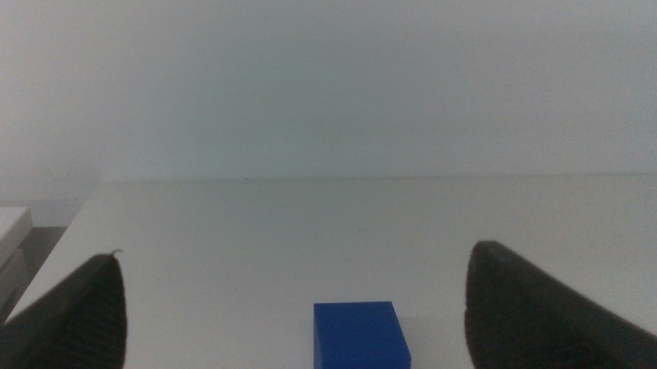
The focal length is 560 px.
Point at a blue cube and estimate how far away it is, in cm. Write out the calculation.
Position in the image: (360, 343)
Endpoints: (314, 335), (402, 335)
Size in the image = 402 - 314 = 88 px
Real size ≈ 5.2 cm
Depth = focal length · real size / size in the image = 560 · 5.2 / 88 = 33.1 cm
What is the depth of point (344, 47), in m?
0.60
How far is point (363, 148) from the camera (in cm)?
64.1
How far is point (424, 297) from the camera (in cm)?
45.1
